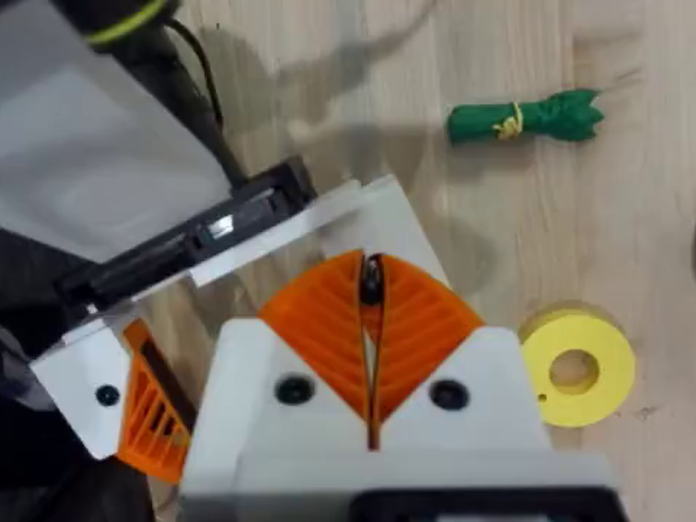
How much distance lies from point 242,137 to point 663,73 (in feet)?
0.975

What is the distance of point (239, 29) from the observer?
0.367 m

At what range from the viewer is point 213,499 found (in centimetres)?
10.8

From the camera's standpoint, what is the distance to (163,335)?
41.8 centimetres

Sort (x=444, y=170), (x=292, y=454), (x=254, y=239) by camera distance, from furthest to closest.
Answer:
(x=444, y=170) > (x=254, y=239) > (x=292, y=454)

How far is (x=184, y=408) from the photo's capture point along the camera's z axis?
249mm

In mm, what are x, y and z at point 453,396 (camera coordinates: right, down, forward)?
(26, 34, 133)

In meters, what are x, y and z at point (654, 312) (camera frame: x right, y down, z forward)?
(0.231, 0.039, 0.396)

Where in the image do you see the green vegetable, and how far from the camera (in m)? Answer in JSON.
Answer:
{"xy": [522, 119], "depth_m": 0.351}

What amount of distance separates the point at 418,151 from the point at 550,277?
0.448ft

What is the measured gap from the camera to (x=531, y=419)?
4.85 inches

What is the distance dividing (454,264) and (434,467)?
29.6 cm

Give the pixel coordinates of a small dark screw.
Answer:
(371, 283)

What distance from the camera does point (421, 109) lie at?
37.2 centimetres

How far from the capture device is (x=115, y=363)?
0.228m

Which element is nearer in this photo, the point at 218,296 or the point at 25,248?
the point at 218,296

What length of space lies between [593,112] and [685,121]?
7.7 cm

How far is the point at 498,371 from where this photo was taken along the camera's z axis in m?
0.138
